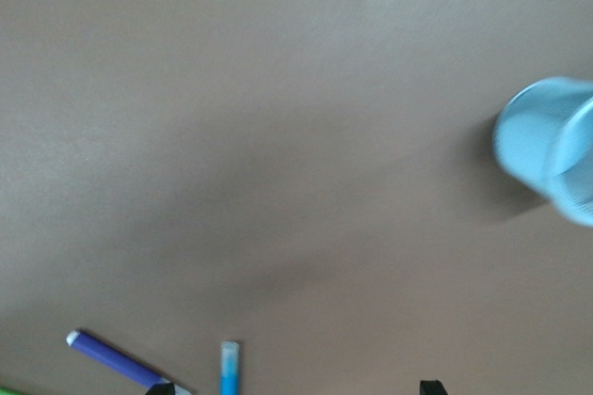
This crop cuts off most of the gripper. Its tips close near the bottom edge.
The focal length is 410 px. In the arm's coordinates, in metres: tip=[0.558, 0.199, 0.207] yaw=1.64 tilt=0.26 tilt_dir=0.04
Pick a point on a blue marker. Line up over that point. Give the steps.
Blue marker: pixel (229, 348)
Going straight down, the gripper lands at: (312, 217)
Gap right in the picture ≈ -0.086 m
Gap up in the picture ≈ -0.137 m
Picture right, in the arm's axes = (cos(yaw), sin(yaw)) = (cos(1.64), sin(1.64)) = (-0.069, 0.998)
Picture up, in the arm's axes = (-sin(yaw), cos(yaw)) = (-0.998, -0.069)
Move = gap right * picture right + gap up * picture up = -0.086 * (-0.069, 0.998) + (-0.137) * (-0.998, -0.069) = (0.143, -0.076) m
New position = tip + move = (0.558, 0.199) + (0.143, -0.076) = (0.701, 0.123) m
Length of the move = sqrt(0.143^2 + (-0.076)^2) = 0.162 m
Lined up before moving (within 0.02 m)? 0.162 >= 0.02, so no
